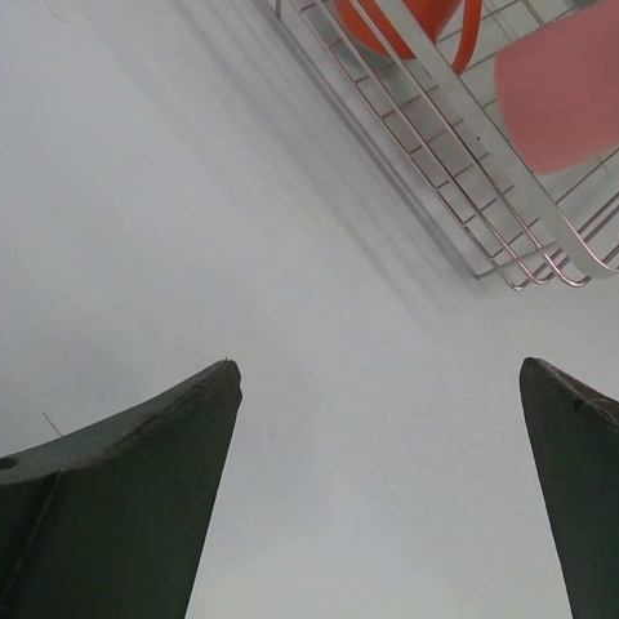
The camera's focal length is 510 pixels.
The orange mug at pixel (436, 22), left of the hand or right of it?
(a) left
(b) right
b
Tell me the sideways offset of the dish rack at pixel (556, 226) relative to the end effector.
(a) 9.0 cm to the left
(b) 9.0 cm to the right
b
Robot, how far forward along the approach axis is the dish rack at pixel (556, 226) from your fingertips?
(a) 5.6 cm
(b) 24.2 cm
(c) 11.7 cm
c
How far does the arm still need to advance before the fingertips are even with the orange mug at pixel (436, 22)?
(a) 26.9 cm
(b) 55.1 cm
a
